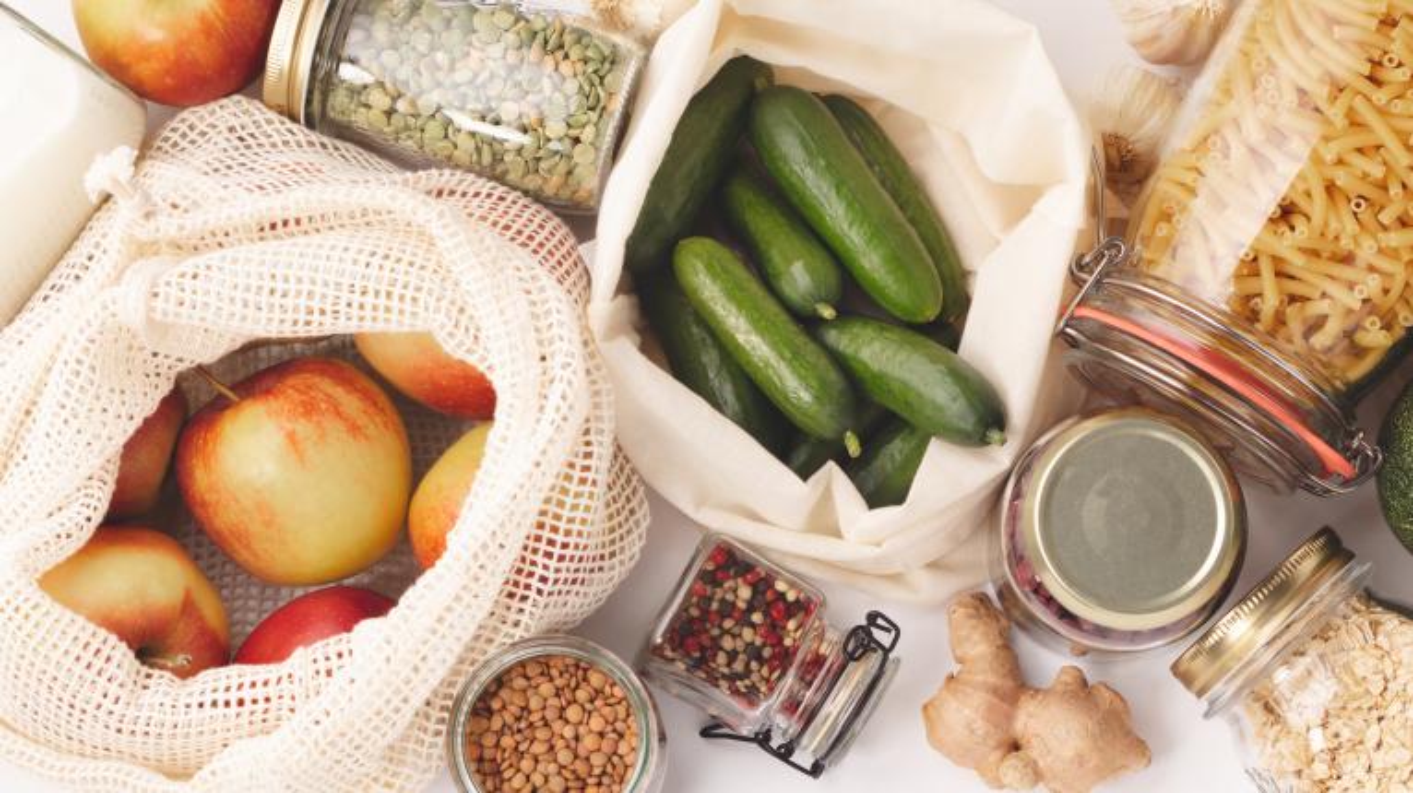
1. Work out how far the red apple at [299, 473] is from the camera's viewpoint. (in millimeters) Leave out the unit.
689
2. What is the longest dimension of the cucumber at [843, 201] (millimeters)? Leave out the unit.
96
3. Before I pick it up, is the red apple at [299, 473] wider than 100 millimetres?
no
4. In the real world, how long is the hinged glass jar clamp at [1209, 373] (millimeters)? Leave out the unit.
113
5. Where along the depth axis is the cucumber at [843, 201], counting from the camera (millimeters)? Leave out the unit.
702
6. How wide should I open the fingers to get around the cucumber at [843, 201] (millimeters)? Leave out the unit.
27
